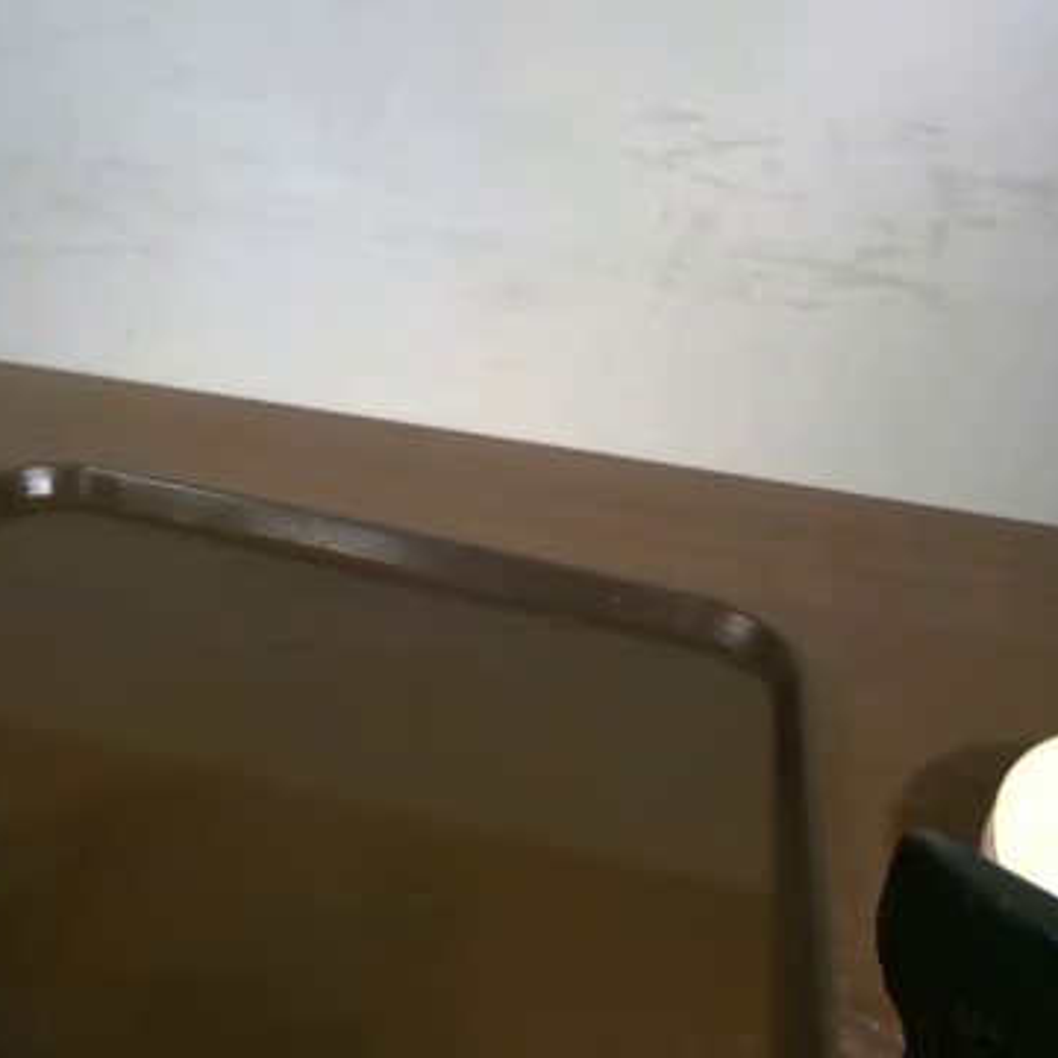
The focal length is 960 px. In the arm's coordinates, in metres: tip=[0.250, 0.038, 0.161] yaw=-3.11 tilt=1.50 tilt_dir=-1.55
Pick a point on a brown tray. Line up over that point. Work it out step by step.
Brown tray: at (362, 774)
Spot straight below the gripper: below the picture
Gap right in the picture ≈ -0.010 m
Gap up in the picture ≈ 0.193 m
Picture right, in the arm's axes = (cos(yaw), sin(yaw)) = (cos(-3.11), sin(-3.11)) = (-1.000, -0.032)
Picture up, in the arm's axes = (-sin(yaw), cos(yaw)) = (0.032, -1.000)
Move = gap right · picture right + gap up · picture up = -0.010 · (-1.000, -0.032) + 0.193 · (0.032, -1.000) = (0.016, -0.193) m
Goal = tip + move = (0.250, 0.038) + (0.016, -0.193) = (0.266, -0.155) m
Distance to move = √(0.016² + (-0.193)²) = 0.194 m
Lined up already (within 0.02 m)? 0.194 ≥ 0.02, so no
